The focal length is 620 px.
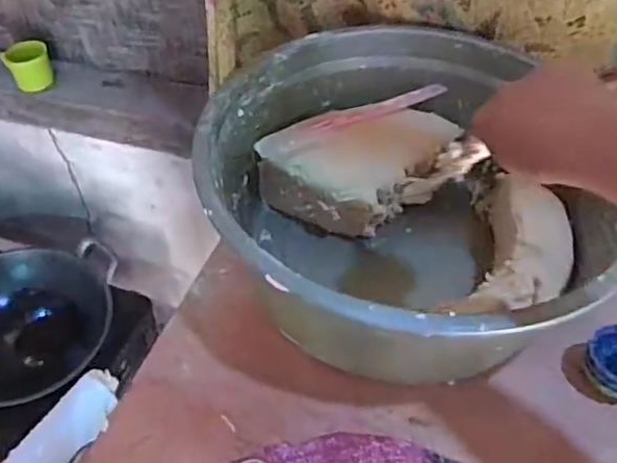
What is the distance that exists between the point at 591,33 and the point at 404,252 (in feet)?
1.037

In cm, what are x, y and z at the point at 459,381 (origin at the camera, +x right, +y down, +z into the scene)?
(14.6, 14.6, 62.6)

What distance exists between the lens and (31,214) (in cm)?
147.5

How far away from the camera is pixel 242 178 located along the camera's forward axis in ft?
2.333

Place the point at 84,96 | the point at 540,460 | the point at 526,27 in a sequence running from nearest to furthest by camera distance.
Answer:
the point at 540,460 → the point at 526,27 → the point at 84,96

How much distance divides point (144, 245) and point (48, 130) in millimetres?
324

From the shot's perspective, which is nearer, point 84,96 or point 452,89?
point 452,89

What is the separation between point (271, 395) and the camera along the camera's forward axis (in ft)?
2.007

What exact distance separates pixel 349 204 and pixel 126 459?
0.339 m

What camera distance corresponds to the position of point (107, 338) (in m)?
1.053

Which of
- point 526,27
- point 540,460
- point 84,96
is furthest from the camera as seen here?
point 84,96

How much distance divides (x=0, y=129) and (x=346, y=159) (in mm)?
844

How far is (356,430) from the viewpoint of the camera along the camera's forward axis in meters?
0.588

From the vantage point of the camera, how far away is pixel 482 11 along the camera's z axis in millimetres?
727

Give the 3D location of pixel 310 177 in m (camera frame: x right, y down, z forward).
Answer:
(0.001, -0.060, 0.687)

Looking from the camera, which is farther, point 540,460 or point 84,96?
point 84,96

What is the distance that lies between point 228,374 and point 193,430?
0.218 feet

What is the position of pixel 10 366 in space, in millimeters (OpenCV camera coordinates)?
(-524, 238, 1060)

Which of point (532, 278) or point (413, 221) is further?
point (413, 221)

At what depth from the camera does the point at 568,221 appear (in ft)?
2.179

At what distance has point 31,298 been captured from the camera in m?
1.091

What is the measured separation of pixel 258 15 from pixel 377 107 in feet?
0.908

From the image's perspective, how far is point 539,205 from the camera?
655 millimetres
